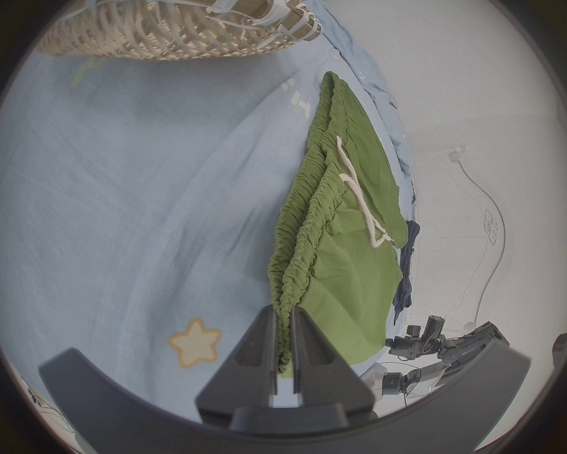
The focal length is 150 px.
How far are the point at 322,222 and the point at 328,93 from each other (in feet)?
0.673

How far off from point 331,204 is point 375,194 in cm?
14.0

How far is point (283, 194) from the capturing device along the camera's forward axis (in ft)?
0.415

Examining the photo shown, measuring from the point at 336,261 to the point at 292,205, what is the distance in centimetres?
6.2

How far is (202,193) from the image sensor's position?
8.6cm

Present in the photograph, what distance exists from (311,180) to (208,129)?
90mm

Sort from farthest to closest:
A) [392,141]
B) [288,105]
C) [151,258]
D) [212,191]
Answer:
[392,141] → [288,105] → [212,191] → [151,258]

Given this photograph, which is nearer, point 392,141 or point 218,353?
point 218,353

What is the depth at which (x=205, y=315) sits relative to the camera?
0.273 ft

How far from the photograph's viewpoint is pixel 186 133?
3.06 inches

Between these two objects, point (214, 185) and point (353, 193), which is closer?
point (214, 185)

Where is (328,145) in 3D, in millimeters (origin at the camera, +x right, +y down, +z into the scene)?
(47, -85, 146)

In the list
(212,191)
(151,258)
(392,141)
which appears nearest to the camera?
(151,258)

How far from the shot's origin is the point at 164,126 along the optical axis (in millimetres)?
68

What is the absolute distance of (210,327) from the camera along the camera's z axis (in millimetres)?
84

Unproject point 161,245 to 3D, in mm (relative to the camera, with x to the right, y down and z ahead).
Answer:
(-67, 10, 70)

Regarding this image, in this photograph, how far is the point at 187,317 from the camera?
0.076 metres

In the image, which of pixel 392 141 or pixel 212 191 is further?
pixel 392 141

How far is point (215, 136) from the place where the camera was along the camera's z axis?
9.0 centimetres

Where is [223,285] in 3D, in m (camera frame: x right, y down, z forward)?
(-0.039, 0.038, 0.093)

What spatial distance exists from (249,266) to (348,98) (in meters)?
0.288

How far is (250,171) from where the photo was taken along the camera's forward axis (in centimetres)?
10.8

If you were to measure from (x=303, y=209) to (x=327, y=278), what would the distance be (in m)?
0.062
